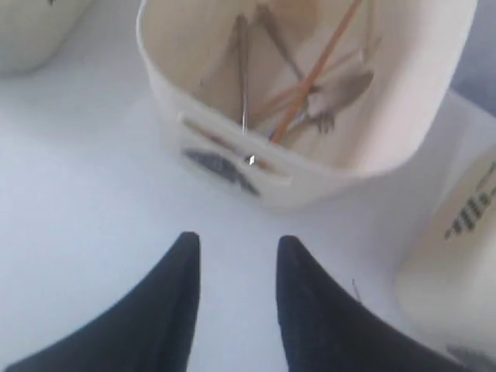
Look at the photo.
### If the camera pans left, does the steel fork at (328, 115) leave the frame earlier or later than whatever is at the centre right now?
Earlier.

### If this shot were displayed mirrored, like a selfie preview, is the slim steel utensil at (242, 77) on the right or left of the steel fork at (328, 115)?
Right.

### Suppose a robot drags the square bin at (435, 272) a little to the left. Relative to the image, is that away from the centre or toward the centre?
Toward the centre.

